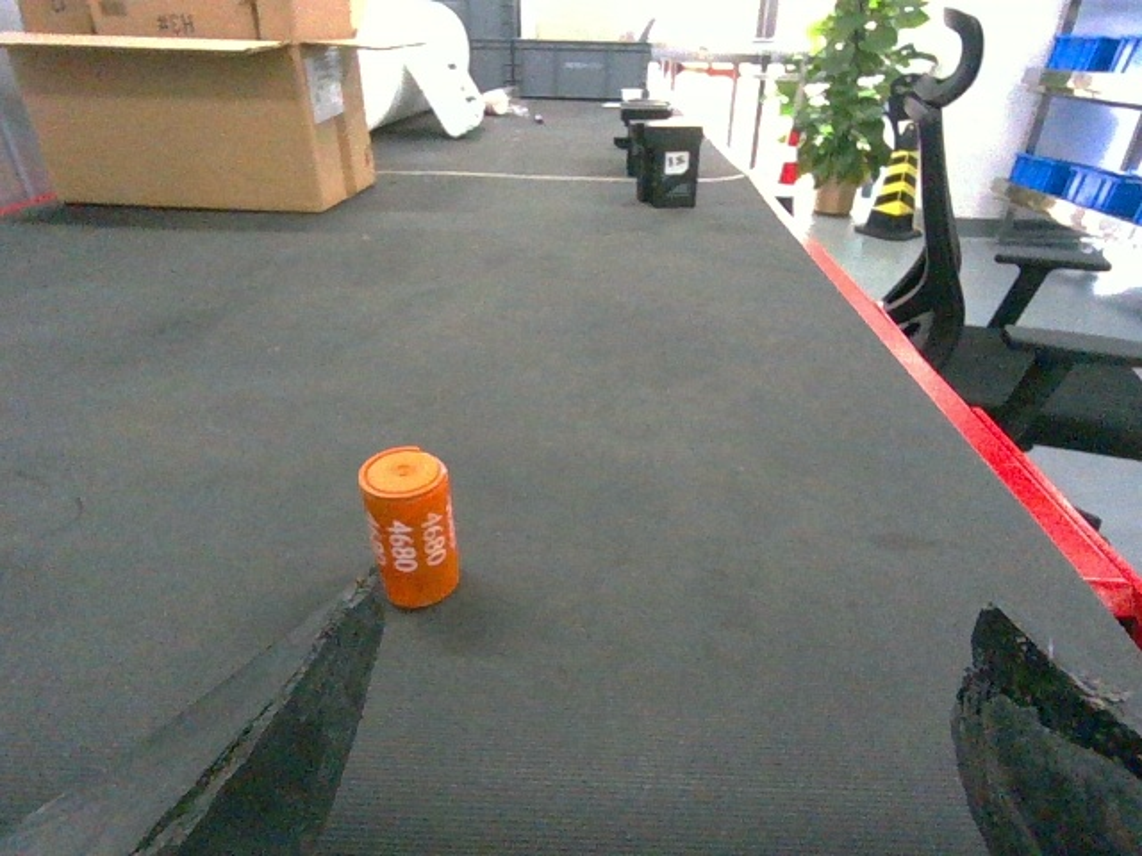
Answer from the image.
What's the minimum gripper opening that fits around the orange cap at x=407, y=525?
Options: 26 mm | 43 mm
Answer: 43 mm
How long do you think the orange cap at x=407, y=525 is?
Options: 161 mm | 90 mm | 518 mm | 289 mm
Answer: 90 mm
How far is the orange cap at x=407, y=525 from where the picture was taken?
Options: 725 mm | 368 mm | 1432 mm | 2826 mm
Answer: 368 mm
